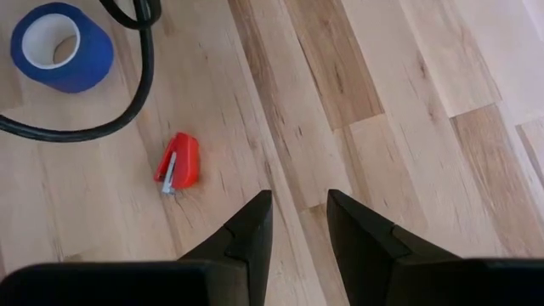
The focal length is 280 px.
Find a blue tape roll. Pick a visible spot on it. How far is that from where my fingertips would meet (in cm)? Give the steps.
Where the fingertips would meet: pixel (303, 200), depth ≈ 10.9 cm
Blue tape roll: pixel (55, 21), depth ≈ 20.7 cm
Forward = object depth - fingertip depth = 20.7 - 10.9 = 9.8 cm
Right of the fingertips ≈ -17.9 cm
Down from the fingertips ≈ -11.9 cm
Total distance = √(forward² + right² + down²) = √(9.8² + (-17.9)² + (-11.9)²) = 23.6 cm
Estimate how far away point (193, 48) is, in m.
0.223
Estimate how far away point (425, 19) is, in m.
0.219
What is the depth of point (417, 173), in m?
0.204
